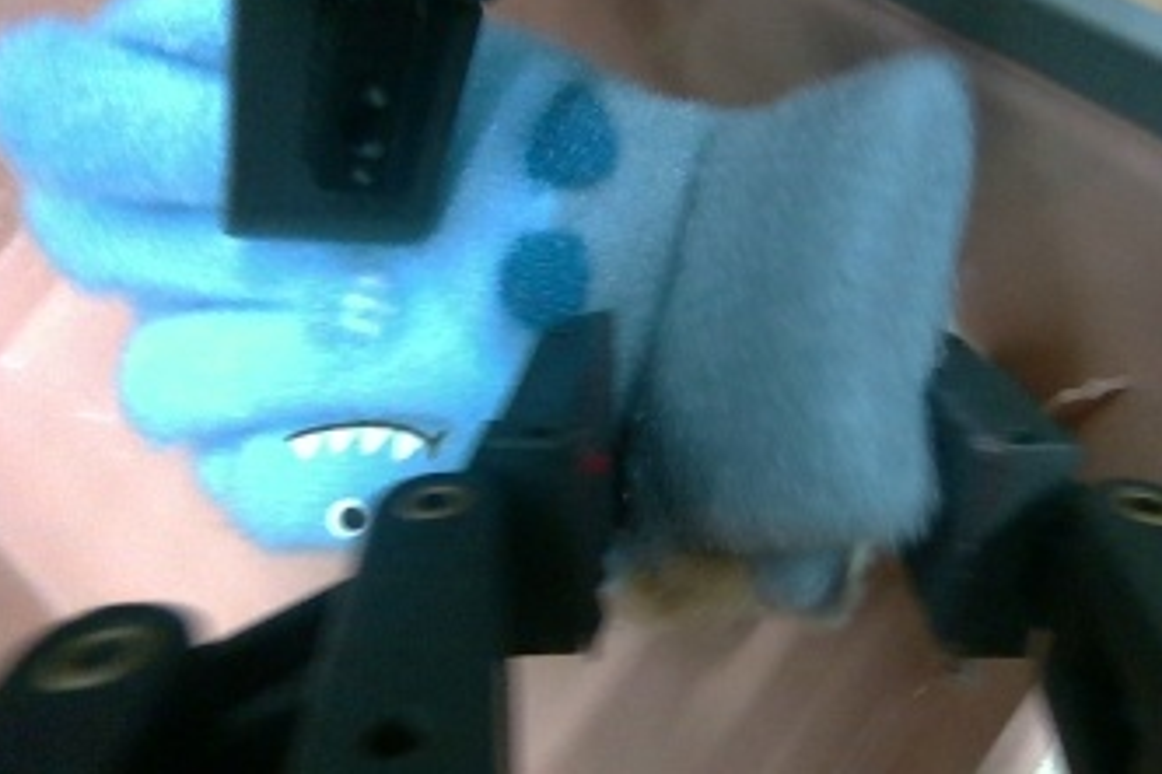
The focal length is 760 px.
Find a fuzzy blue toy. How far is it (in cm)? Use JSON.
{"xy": [754, 225], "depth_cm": 8.8}
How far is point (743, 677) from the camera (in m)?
0.146
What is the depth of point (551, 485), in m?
0.072
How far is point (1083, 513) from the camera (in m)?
0.068
